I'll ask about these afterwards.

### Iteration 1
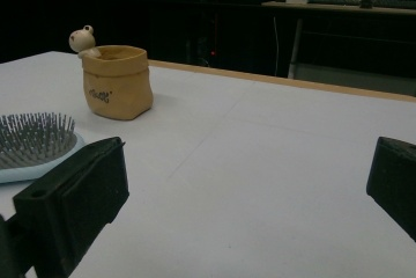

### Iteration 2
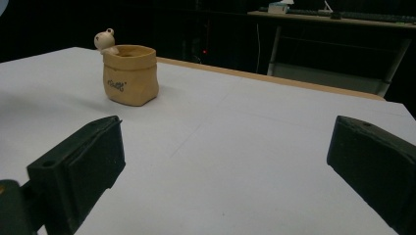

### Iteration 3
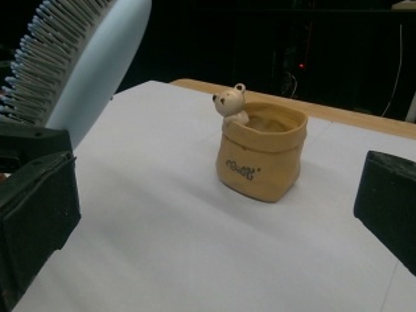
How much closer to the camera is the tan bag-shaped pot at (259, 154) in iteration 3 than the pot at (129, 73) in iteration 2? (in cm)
5 cm
